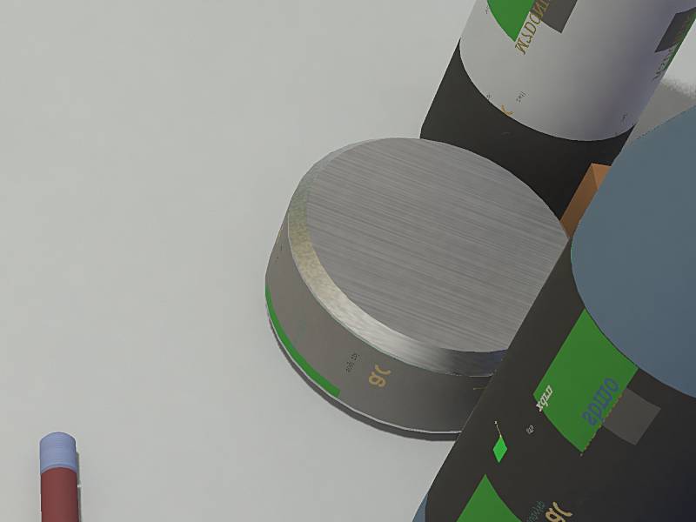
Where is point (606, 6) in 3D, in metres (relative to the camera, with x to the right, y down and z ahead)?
(0.070, -0.069, 0.448)

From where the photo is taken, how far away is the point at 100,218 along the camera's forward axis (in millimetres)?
467

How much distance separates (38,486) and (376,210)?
11.7cm

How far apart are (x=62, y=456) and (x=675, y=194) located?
16.9 cm

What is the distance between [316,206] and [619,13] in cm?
9.8

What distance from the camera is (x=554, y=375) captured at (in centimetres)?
34.6

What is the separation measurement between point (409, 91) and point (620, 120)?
8.3 centimetres

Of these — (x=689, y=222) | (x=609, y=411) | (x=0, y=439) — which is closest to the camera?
(x=689, y=222)

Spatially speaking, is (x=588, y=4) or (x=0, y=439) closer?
(x=0, y=439)

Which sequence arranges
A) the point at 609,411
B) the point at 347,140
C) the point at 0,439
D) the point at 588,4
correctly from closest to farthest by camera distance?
the point at 609,411 → the point at 0,439 → the point at 588,4 → the point at 347,140

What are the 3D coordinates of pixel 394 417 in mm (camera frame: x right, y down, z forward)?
(12, 42, 439)

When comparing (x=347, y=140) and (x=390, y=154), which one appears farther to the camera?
(x=347, y=140)

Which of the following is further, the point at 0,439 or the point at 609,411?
the point at 0,439

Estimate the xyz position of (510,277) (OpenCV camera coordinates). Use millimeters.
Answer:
(44, 4, 447)

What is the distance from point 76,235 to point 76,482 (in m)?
0.086

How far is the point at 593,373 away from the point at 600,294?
0.71 inches

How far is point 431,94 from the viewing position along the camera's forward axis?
1.782 feet

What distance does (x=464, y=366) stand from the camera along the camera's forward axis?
42.5 centimetres

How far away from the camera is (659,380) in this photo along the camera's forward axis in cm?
32.6

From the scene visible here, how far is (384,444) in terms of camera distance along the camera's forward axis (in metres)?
0.442

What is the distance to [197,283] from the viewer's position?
1.513ft

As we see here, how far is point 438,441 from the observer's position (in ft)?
1.470

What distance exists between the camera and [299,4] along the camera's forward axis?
55.5cm
